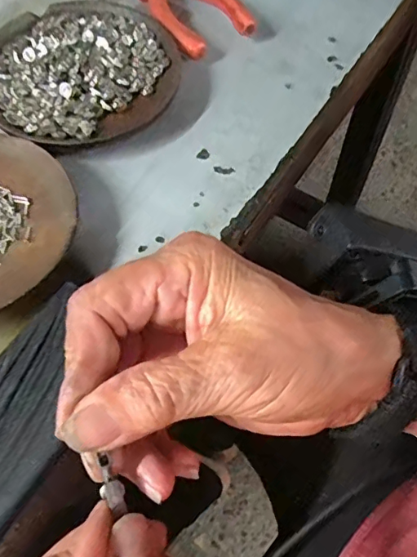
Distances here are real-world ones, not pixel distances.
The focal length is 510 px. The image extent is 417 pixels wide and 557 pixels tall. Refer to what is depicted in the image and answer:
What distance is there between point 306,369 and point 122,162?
177 millimetres

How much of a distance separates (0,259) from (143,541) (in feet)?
0.510

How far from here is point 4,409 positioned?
214 mm

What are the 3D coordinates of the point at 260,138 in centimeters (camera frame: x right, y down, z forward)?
(3.1, -8.1, 30.2)

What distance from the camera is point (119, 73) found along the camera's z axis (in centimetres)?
30.7

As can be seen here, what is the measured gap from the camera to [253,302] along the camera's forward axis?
169 millimetres

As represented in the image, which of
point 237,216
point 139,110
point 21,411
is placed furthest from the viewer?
point 139,110

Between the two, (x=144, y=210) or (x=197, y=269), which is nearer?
(x=197, y=269)

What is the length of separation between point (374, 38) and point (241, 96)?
0.104m

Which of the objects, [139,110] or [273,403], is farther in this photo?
[139,110]

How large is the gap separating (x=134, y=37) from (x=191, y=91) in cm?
4.9

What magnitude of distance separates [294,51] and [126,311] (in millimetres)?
247

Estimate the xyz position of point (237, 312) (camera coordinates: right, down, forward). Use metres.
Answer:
(0.010, 0.011, 0.169)

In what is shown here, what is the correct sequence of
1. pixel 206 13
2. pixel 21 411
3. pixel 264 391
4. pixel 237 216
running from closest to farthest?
1. pixel 264 391
2. pixel 21 411
3. pixel 237 216
4. pixel 206 13

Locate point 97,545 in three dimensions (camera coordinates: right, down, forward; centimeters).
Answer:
(-3.4, 8.1, 15.1)

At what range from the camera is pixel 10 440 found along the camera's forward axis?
0.208m

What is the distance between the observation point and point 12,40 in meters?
0.326

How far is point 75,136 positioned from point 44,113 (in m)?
0.021

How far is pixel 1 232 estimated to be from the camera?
0.259 metres

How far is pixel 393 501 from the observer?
286 millimetres

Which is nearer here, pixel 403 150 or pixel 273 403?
pixel 273 403

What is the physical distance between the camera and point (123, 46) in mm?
318

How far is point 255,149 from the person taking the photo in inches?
11.75
